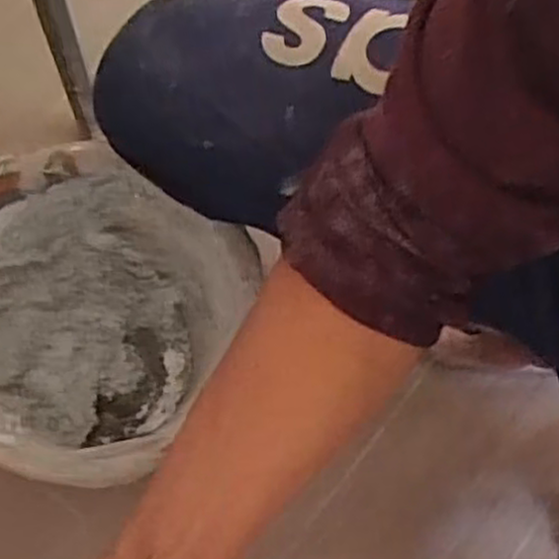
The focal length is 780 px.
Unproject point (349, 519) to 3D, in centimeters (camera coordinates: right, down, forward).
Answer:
(5.9, 20.0, 64.0)

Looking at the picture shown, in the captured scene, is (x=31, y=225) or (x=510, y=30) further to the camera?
(x=31, y=225)

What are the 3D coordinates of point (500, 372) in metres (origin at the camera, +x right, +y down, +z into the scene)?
(0.197, 0.085, 0.717)

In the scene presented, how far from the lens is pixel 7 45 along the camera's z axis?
778 millimetres

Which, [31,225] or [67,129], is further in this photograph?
[67,129]

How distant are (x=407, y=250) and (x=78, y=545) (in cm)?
43.8

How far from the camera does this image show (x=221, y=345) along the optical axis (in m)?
0.603

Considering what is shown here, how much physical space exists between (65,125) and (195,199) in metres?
0.291

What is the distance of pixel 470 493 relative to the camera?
666mm

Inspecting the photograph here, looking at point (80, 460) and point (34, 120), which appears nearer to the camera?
point (80, 460)

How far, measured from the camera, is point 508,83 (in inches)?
10.26

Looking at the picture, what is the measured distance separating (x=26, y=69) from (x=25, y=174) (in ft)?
0.821

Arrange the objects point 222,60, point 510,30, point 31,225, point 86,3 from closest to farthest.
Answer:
point 510,30 → point 222,60 → point 31,225 → point 86,3

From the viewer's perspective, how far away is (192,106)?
1.576ft

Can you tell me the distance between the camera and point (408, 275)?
1.098ft

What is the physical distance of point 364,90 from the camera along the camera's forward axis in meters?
0.458

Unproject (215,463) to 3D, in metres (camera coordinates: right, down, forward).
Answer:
(-0.030, 0.085, 0.353)

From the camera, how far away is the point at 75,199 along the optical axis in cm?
59.5

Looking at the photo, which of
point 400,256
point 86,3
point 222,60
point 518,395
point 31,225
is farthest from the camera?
point 86,3

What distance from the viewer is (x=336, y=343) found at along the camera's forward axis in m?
0.347

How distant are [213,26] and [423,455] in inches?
15.51

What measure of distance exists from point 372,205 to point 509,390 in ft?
1.464

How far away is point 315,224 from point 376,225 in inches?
1.08
